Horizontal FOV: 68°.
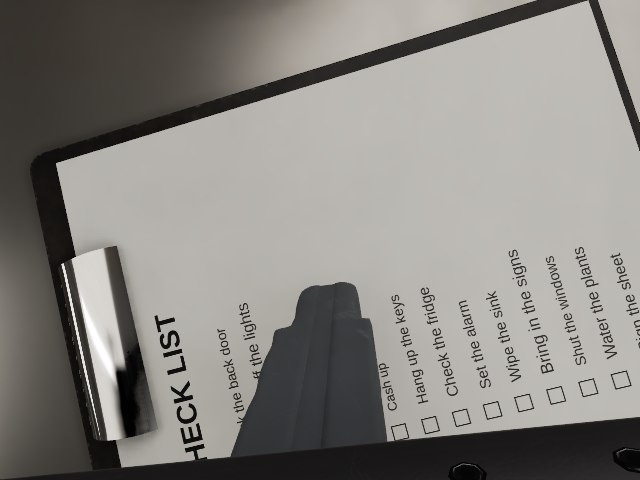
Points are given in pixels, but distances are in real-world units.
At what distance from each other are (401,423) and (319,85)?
18.0 cm

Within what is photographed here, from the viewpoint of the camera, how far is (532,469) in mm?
61

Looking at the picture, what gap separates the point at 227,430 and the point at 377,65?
0.678 feet

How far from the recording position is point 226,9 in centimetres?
26.9

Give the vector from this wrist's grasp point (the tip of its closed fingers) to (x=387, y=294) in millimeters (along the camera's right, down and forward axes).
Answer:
(30, 0, 60)

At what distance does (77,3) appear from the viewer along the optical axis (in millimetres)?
279

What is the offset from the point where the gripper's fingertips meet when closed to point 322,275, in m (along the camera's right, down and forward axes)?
(-0.003, -0.010, 0.064)

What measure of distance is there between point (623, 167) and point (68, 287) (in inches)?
11.32

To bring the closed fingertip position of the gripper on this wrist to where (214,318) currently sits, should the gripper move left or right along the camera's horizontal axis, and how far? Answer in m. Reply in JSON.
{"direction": "left", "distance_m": 0.061}

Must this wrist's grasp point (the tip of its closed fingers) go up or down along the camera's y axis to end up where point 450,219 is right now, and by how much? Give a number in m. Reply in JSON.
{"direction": "up", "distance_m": 0.039}

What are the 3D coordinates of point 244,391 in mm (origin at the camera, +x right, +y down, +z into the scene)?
(-39, 79, 248)

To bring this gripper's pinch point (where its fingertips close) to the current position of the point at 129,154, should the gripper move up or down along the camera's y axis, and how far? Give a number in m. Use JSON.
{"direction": "up", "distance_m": 0.076}

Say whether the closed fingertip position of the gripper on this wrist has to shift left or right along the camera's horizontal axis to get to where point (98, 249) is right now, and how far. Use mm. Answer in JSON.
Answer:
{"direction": "left", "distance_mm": 123}

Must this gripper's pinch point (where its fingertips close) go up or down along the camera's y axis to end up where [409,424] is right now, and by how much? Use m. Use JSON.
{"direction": "down", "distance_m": 0.064}

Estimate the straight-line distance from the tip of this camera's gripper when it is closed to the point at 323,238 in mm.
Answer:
72

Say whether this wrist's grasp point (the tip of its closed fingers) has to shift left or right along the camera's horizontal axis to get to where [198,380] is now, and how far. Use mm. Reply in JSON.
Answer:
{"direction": "left", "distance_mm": 69}

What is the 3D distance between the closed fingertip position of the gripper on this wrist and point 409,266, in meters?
0.074

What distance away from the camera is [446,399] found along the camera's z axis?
0.237 metres

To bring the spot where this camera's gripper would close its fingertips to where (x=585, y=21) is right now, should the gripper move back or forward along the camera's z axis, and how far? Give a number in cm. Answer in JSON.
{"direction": "forward", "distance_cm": 5.9}

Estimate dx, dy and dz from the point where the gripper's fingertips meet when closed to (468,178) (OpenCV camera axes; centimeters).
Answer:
(7.1, -6.0, 6.0)
